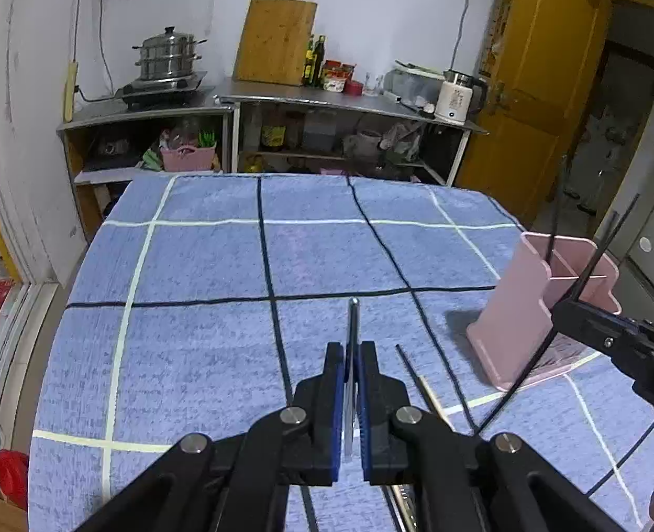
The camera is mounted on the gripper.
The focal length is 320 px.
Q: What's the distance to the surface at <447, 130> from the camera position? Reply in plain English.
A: The range from the camera to the surface at <447, 130> is 151.6 cm.
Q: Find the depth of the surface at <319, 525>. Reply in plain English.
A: The camera's distance to the surface at <319, 525> comes out to 18.1 cm.
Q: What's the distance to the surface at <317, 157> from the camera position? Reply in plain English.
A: The range from the camera to the surface at <317, 157> is 151.3 cm.
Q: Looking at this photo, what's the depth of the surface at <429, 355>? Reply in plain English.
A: Relative to the camera, the surface at <429, 355> sits at a depth of 31.7 cm.
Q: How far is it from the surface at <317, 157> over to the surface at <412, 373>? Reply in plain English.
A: From the surface at <317, 157> to the surface at <412, 373> it is 137.8 cm.
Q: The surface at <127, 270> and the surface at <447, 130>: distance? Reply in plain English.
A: Between the surface at <127, 270> and the surface at <447, 130>, the distance is 163.3 cm.
